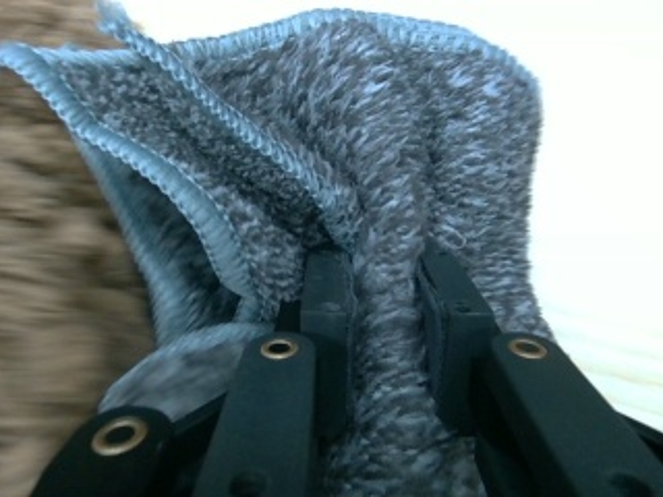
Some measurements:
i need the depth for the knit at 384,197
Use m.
0.099 m
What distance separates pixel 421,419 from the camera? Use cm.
8.2 cm
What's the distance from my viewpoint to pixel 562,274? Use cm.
17.1 cm
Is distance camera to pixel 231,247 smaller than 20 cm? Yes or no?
yes
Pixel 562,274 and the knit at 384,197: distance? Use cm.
10.8 cm
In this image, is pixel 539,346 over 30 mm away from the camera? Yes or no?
yes
